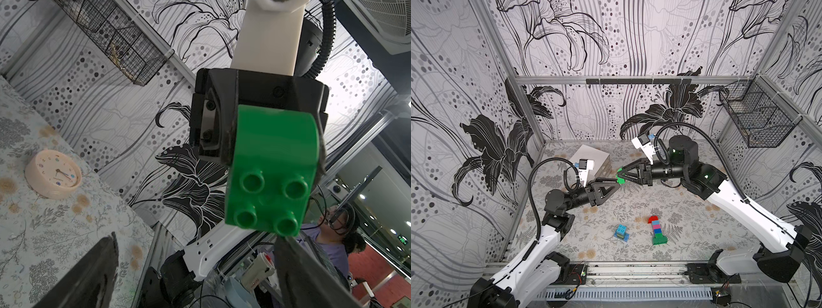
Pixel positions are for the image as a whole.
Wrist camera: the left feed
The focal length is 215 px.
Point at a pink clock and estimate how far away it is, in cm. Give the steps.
Location: (53, 174)
Edges: (41, 195), (65, 154)
Size in the image = √((65 - 41)² + (195 - 154)²) = 48 px
Physical size ≈ 13.0 cm
Distance from the camera = focal length · physical size / size in the image = 215 · 13.0 / 48 = 58.2 cm
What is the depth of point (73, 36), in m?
0.778
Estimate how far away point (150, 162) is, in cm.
84.6
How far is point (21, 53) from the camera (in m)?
0.759
